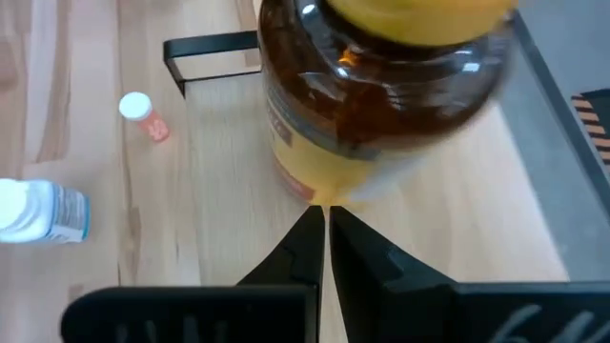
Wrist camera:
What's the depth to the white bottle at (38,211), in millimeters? 241 millimeters or so.
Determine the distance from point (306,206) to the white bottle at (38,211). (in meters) About 0.218 meters.
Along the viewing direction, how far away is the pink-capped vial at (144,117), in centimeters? The depth is 28.8 centimeters.
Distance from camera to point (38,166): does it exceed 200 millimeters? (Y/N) Y.
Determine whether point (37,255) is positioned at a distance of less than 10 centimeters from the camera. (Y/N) N.
